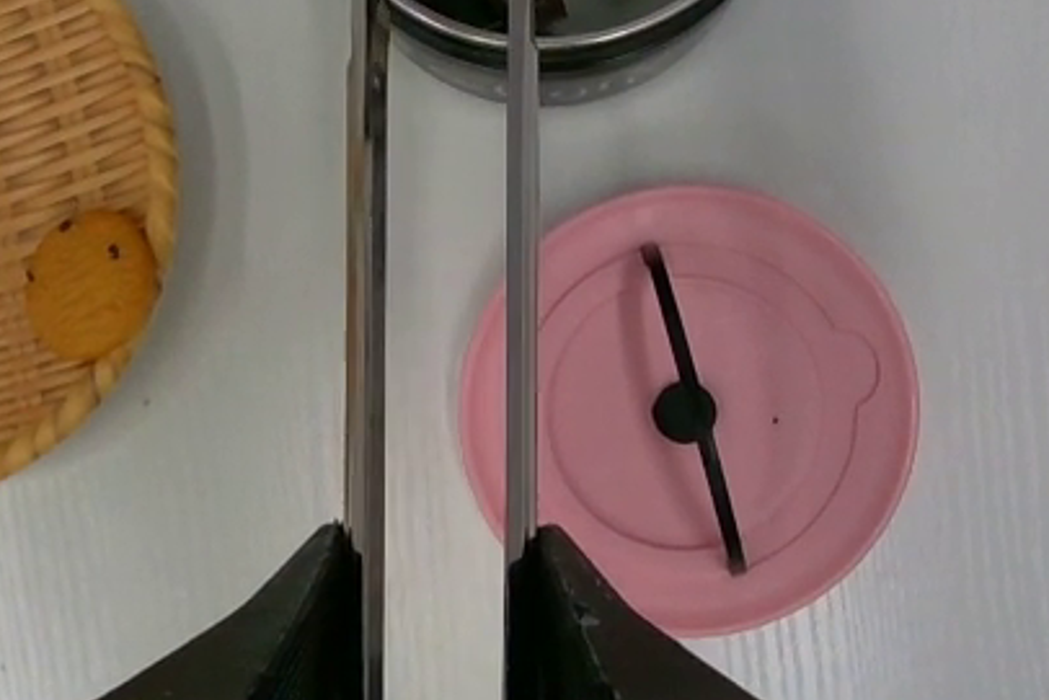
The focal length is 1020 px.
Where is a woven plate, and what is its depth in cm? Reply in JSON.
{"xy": [1, 109], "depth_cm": 28.8}
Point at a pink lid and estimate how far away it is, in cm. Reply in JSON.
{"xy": [799, 339], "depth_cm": 27.0}
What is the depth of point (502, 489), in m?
0.282
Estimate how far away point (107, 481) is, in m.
0.303
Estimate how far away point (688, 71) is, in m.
0.283
